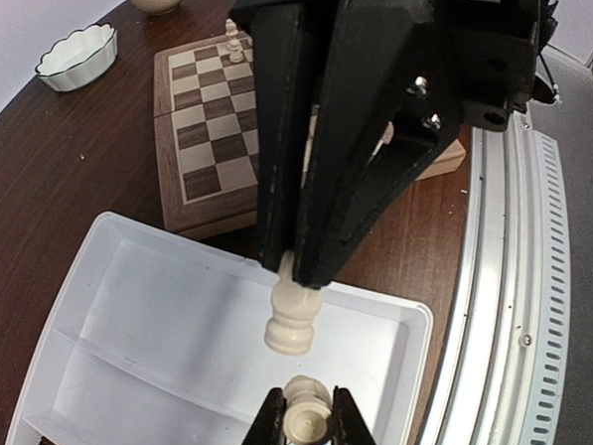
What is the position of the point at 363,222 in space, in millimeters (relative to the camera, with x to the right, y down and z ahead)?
(21, 0, 102)

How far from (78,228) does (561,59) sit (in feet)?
2.70

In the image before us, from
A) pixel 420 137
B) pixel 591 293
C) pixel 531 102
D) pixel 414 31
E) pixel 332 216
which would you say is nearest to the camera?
pixel 414 31

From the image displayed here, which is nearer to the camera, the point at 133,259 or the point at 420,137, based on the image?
the point at 420,137

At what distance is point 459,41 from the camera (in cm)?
7.8

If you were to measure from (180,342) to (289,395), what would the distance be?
17.7 cm

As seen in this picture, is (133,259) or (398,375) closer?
(398,375)

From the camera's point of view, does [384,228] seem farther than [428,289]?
Yes

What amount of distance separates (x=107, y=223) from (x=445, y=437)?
12.38 inches

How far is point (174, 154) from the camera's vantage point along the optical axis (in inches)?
11.57

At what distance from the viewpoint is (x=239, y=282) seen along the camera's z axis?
25.6 cm

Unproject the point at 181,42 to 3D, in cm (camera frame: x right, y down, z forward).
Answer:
(-17.7, -27.6, 44.1)

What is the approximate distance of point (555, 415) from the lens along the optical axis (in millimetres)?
191

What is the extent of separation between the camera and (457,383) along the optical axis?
0.22 metres

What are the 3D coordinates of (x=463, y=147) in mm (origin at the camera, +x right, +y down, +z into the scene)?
(183, -84, 331)

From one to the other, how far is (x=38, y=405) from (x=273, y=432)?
0.25 m

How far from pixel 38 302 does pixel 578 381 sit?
0.51 m

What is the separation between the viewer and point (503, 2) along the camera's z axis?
0.202ft

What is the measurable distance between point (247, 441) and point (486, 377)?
0.766ft

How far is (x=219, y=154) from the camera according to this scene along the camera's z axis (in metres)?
0.29

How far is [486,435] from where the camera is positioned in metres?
0.19

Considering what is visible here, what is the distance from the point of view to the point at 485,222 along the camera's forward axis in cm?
28.4

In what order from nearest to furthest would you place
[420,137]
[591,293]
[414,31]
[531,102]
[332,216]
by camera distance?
[414,31]
[332,216]
[420,137]
[591,293]
[531,102]
